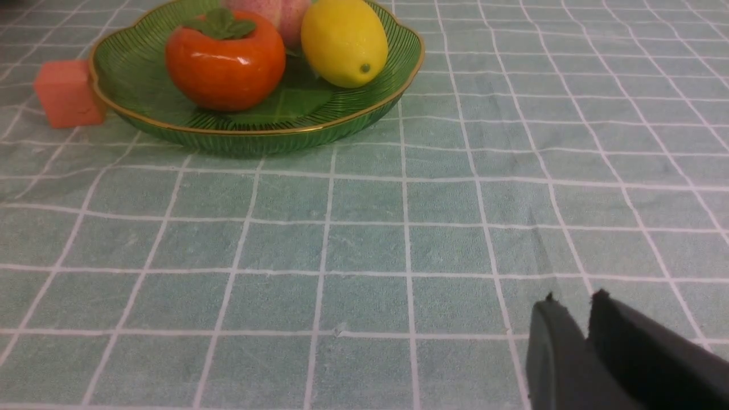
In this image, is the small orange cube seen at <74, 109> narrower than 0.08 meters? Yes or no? Yes.
